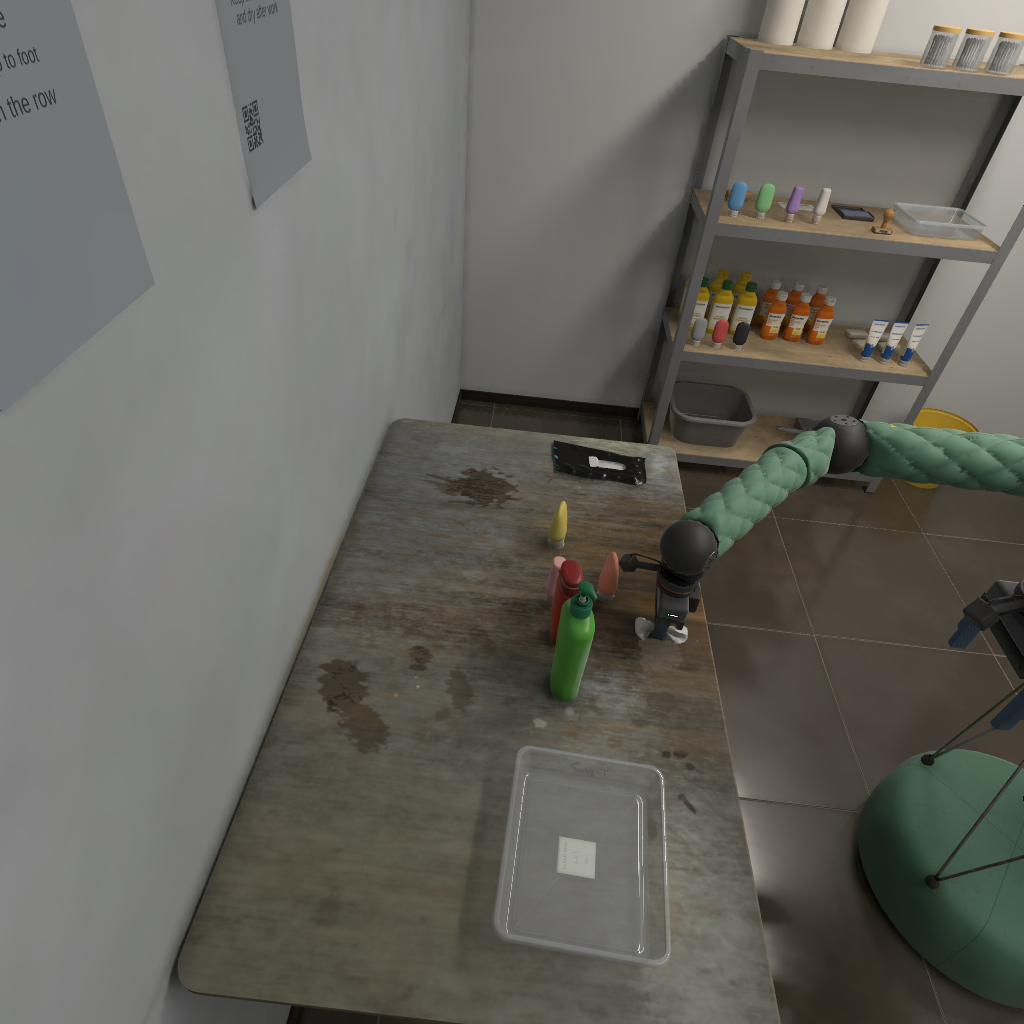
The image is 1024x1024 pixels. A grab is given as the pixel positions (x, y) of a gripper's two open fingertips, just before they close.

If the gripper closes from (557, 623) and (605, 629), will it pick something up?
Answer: No

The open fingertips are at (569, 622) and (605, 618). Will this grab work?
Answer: No

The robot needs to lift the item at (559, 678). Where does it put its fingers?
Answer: [[561, 599], [607, 606]]

